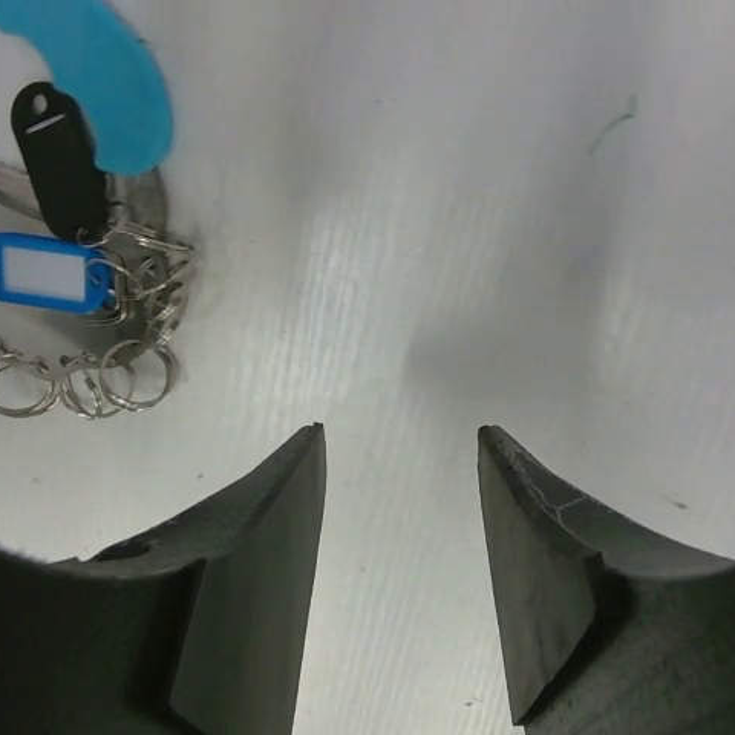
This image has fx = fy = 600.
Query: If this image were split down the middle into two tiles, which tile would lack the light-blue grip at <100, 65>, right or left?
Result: right
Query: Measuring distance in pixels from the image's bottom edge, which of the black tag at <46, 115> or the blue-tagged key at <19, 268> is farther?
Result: the black tag
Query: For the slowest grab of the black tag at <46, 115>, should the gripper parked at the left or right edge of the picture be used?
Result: right
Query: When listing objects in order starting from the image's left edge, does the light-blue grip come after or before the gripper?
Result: before
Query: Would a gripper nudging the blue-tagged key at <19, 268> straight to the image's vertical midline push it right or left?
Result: right
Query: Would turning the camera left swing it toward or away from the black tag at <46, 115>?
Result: toward
